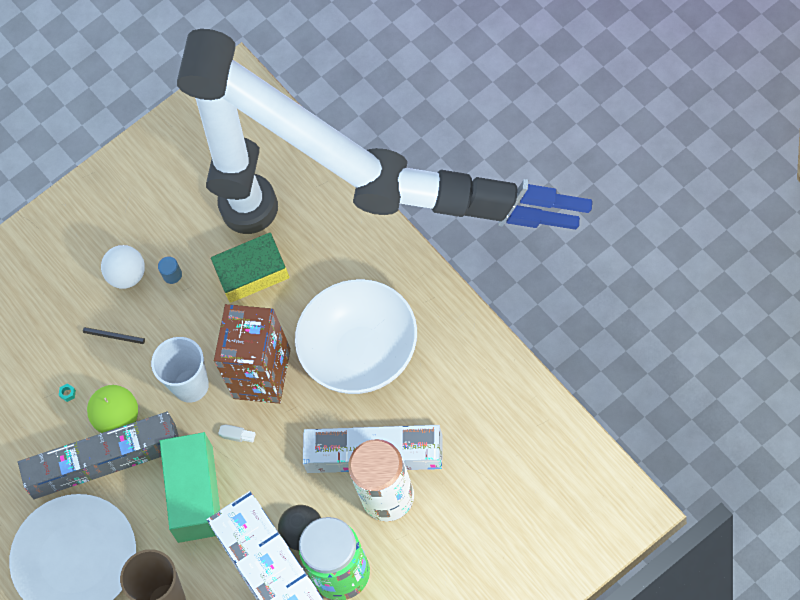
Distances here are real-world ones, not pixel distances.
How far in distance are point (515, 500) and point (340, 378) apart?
0.278 meters

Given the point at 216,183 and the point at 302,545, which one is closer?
the point at 302,545

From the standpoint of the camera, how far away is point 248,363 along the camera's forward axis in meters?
2.908

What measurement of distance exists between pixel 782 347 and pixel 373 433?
121.7 centimetres

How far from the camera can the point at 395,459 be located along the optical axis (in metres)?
2.840

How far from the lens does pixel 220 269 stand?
3.069 meters

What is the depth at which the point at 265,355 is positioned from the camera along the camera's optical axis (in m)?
2.916

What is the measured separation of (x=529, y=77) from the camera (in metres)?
4.233

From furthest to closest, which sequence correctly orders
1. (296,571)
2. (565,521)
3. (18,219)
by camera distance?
(18,219), (565,521), (296,571)

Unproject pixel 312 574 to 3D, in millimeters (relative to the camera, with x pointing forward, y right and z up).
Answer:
(2825, -104, -328)

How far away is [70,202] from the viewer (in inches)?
125.26

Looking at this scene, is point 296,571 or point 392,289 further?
point 392,289

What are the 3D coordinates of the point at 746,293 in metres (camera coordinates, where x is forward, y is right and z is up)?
(4.008, 0.587, 0.011)

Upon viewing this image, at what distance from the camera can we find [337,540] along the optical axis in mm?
2811

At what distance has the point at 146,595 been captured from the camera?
9.581 feet

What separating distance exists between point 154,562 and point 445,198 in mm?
571

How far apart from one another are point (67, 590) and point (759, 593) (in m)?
1.304
